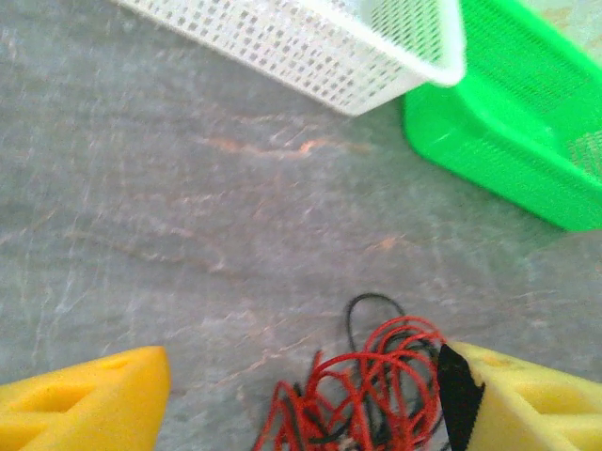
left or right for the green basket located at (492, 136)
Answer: Looks like right.
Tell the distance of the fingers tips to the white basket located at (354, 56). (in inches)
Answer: It measures 10.0in.
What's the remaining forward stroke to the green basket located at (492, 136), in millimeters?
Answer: The green basket located at (492, 136): 257mm.
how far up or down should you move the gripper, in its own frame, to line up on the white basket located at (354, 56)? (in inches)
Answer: Shift 2.6in up.
